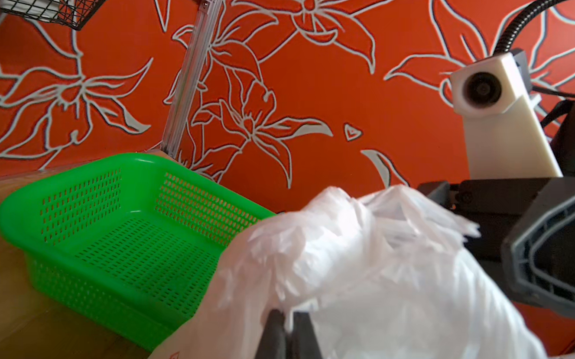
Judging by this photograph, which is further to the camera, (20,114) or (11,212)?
(20,114)

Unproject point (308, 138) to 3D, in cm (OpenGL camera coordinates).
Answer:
(5.2, 9.3, -68.5)

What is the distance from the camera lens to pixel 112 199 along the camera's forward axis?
47.3 cm

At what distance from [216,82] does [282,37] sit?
8.03 inches

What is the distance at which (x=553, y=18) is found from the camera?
1.557 feet

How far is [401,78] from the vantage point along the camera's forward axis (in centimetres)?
58.5

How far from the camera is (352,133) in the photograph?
0.65m

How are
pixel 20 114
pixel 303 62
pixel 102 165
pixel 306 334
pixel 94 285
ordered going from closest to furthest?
1. pixel 306 334
2. pixel 94 285
3. pixel 102 165
4. pixel 20 114
5. pixel 303 62

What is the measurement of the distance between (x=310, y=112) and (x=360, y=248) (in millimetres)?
576

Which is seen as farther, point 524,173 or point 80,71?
point 80,71

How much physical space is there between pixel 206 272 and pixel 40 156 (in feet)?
1.20

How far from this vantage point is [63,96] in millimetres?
512

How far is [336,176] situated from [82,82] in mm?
537

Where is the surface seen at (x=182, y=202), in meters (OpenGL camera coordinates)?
(-0.185, -0.036, -0.524)

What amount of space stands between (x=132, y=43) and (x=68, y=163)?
0.26 m

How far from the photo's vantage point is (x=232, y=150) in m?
0.77

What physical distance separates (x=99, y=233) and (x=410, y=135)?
0.59 meters

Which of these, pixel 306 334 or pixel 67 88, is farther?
pixel 67 88

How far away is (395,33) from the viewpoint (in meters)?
0.57

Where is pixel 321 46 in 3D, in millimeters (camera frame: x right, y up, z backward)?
(77, 278, -627)

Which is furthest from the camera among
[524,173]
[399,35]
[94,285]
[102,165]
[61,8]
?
[399,35]

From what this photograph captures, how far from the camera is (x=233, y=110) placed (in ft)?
2.42

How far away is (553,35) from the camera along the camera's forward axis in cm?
48.2
